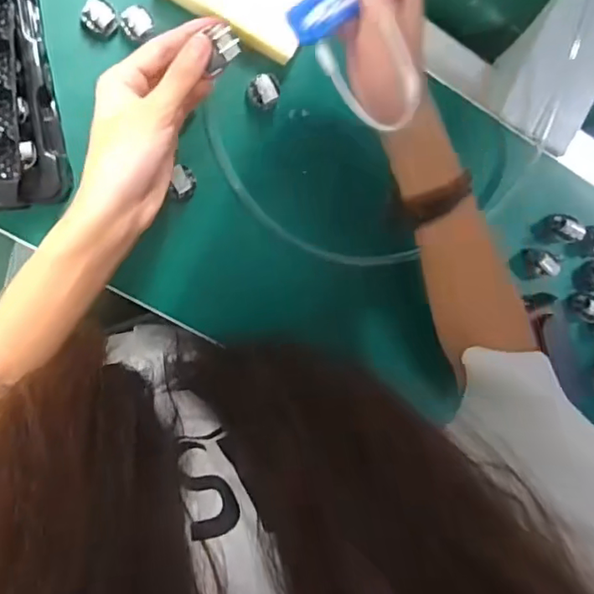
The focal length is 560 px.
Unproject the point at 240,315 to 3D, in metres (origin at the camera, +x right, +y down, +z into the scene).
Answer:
(-0.051, 0.012, 0.468)

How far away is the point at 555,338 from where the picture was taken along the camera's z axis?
53.9cm

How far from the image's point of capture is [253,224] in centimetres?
45.8

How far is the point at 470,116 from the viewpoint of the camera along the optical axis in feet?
1.670

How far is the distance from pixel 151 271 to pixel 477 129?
0.318 meters

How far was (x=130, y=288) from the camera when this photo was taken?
0.445 meters

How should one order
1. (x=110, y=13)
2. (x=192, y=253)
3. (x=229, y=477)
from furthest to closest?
(x=192, y=253)
(x=110, y=13)
(x=229, y=477)

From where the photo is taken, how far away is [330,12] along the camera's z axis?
32.0 cm

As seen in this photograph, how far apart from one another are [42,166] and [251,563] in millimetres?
301

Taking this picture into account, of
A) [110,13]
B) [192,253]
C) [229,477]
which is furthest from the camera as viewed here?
[192,253]

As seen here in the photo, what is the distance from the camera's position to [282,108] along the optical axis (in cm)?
45.5

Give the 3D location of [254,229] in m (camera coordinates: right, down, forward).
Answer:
(-0.039, -0.059, 0.459)

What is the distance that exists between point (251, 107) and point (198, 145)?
0.054 meters

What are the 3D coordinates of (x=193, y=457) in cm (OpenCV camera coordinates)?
(-5.8, 8.3, 30.4)

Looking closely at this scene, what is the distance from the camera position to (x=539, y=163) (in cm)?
51.8

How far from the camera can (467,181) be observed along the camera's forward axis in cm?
39.5

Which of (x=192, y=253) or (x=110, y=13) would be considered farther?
(x=192, y=253)

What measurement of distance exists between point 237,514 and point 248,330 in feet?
0.706

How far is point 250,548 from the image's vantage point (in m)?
0.249

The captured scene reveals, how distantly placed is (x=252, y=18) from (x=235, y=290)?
0.219m

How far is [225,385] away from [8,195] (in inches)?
8.88

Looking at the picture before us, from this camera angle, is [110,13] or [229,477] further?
[110,13]
